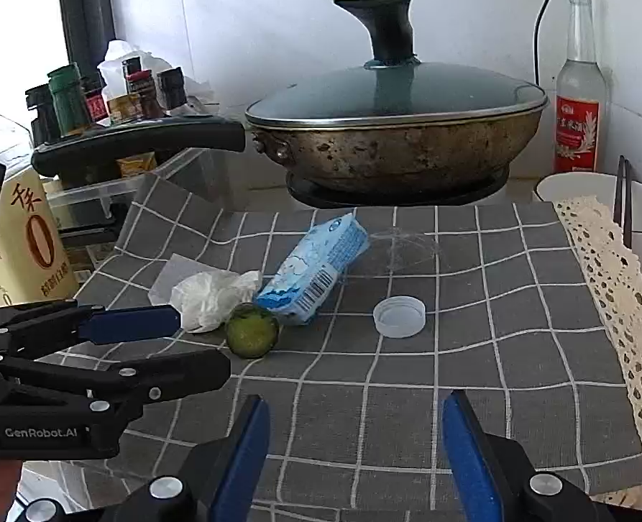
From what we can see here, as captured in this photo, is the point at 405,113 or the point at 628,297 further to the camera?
the point at 405,113

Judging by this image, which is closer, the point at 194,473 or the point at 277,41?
the point at 194,473

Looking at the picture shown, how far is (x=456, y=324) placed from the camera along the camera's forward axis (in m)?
0.247

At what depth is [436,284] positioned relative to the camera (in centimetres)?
29.0

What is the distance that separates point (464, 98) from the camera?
1.062 feet

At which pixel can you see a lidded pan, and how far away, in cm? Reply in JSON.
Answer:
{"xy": [391, 139], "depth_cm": 31.7}

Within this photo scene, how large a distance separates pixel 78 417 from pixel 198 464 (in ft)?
0.206

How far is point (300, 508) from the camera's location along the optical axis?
0.599ft

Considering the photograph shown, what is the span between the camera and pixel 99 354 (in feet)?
0.809

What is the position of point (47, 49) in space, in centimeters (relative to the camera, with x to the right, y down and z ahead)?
(-45.7, -35.2, 56.7)

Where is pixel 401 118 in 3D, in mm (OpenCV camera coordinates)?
(57, -104, 306)

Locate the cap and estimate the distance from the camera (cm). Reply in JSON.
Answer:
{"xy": [399, 317], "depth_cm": 25.9}

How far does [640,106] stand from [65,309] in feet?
1.833

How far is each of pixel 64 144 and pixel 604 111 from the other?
0.586 meters

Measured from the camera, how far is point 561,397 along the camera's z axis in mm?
169

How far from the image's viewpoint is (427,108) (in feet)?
1.025

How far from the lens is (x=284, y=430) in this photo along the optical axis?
193mm

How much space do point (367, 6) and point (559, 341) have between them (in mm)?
256
